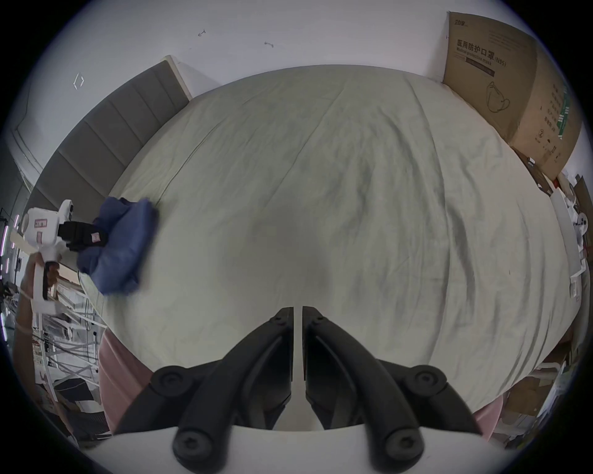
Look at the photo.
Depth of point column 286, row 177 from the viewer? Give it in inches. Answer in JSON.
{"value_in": 9.1}
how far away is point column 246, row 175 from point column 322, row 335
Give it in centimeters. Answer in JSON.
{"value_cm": 24.0}
